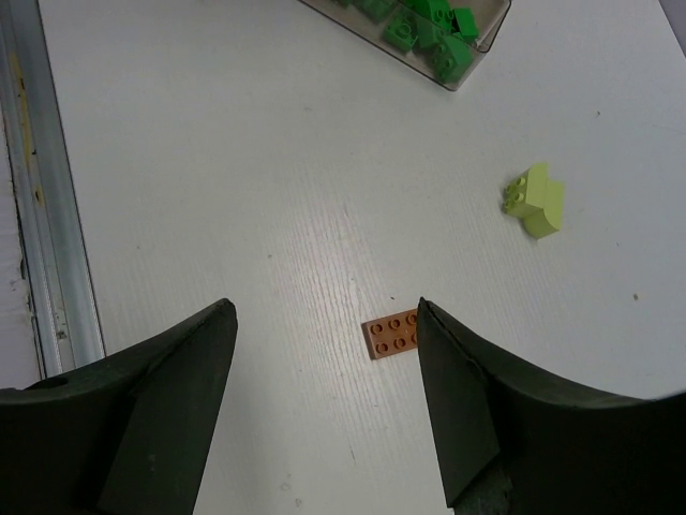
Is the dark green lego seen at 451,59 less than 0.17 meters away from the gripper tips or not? no
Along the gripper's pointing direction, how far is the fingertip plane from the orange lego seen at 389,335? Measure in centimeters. 9 centimeters
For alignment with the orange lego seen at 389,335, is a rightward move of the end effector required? yes
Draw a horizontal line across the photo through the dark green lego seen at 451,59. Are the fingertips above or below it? below
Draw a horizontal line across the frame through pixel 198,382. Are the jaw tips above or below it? above
